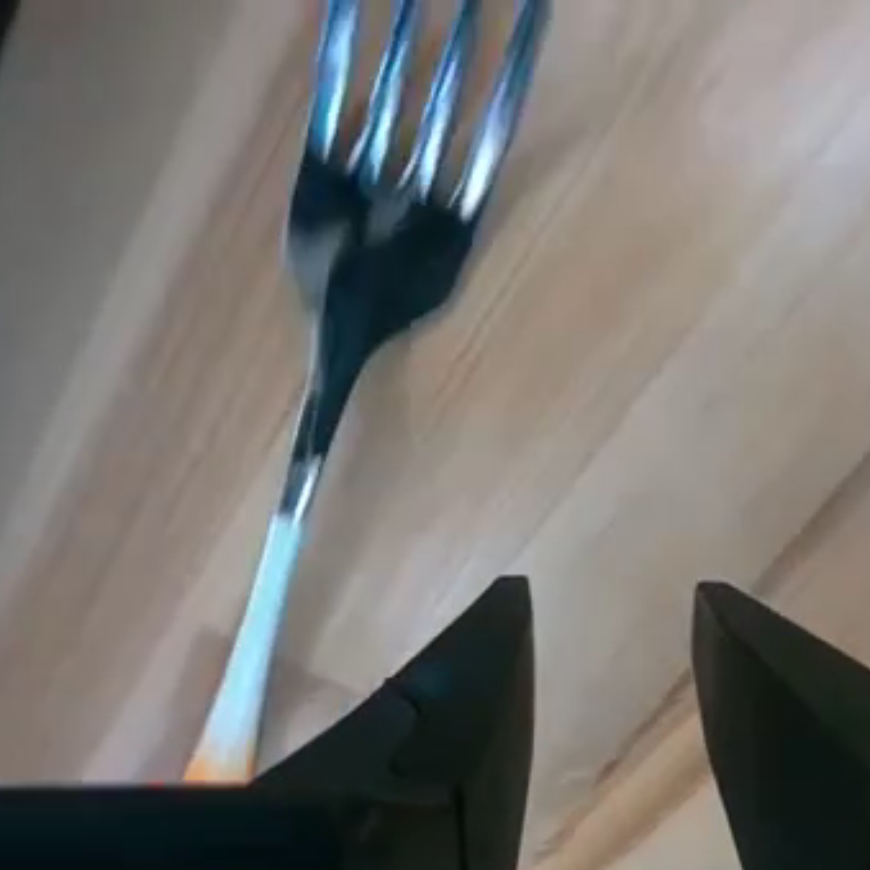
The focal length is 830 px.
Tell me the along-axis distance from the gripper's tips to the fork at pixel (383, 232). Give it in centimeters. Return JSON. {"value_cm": 2.4}
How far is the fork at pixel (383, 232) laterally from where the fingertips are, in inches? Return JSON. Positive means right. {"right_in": -1.3}
